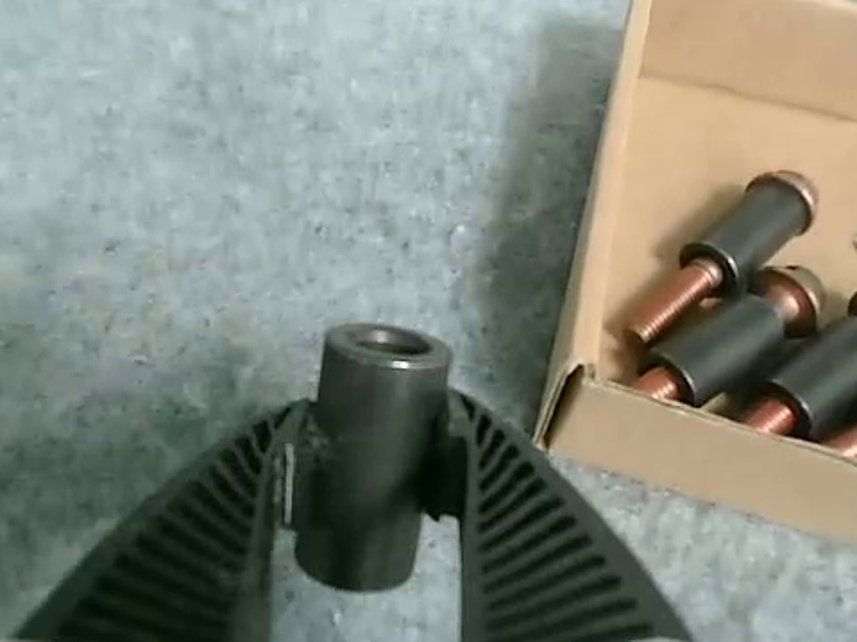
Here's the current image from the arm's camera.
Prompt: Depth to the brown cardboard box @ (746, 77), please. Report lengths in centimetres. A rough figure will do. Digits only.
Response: 27

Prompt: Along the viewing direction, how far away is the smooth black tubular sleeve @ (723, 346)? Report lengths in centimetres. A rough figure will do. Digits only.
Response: 19

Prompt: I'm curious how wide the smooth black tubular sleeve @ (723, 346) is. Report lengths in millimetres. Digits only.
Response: 17

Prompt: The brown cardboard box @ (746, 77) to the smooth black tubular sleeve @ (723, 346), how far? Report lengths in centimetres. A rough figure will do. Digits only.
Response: 12

